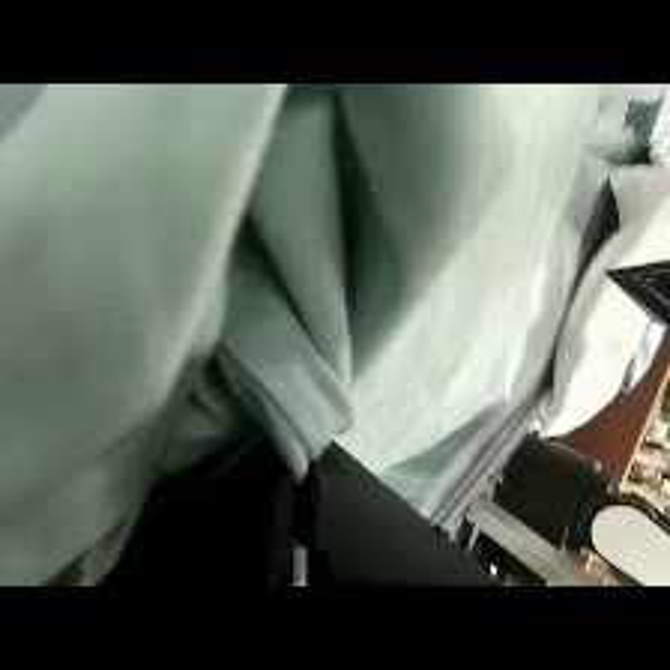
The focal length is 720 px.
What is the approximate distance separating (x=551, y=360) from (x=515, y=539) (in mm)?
204

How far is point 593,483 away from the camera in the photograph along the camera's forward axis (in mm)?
663

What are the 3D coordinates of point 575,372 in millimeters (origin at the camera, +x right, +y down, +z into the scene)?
(280, 27, 762)

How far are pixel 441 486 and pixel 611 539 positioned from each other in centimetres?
18.9

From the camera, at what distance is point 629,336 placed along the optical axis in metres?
0.835

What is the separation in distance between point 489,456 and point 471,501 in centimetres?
4.7

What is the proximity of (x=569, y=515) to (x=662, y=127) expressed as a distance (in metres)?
0.405

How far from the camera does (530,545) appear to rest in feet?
2.129

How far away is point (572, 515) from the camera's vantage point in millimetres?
651

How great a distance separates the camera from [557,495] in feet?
2.165

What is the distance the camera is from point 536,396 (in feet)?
2.483

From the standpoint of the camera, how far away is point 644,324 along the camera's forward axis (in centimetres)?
86.9

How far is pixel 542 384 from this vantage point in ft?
2.504

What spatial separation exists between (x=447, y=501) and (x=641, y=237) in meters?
0.331

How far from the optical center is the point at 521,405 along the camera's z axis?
0.709m

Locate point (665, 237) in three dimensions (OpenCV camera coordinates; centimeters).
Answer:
(35.6, -11.0, 72.3)

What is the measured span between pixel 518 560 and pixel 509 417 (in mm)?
134

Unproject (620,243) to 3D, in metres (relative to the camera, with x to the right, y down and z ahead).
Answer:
(0.303, -0.101, 0.704)
